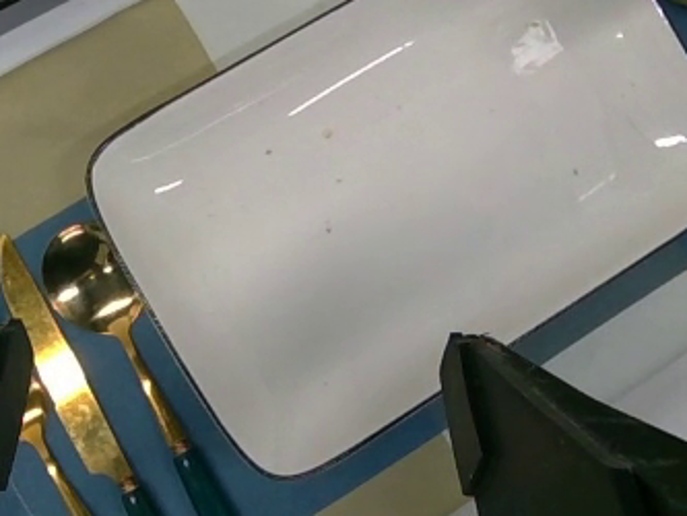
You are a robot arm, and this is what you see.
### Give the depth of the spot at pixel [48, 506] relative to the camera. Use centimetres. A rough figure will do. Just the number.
31

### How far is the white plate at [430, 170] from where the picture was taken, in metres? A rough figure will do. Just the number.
0.35

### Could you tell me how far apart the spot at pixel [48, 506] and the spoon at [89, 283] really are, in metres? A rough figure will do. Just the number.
0.09

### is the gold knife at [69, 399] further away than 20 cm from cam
yes

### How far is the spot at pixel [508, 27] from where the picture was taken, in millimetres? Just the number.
365

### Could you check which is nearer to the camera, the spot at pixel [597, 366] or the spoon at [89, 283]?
spoon at [89, 283]

